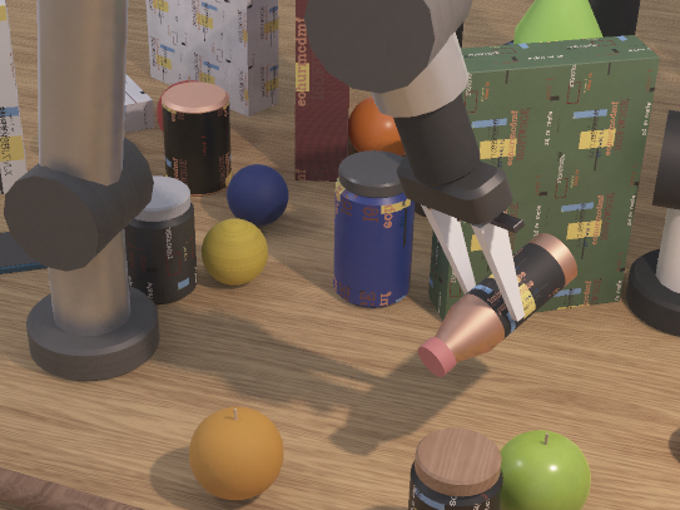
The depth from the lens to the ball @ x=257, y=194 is 138 centimetres.
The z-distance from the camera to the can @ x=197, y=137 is 143 centimetres.
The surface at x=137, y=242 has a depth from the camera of 125 centimetres.
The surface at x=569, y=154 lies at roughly 120 centimetres from the camera.
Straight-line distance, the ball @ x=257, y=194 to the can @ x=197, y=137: 11 centimetres.
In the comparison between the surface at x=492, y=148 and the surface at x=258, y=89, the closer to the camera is the surface at x=492, y=148.
